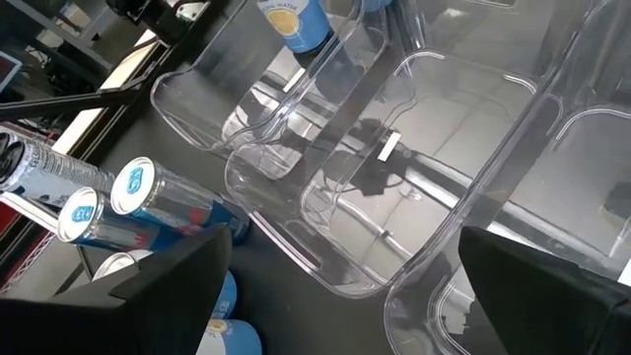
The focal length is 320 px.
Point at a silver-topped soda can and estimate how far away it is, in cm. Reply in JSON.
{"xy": [156, 196], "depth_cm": 27.0}
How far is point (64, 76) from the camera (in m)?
2.62
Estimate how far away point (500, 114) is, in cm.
29.6
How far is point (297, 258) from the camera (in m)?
0.20
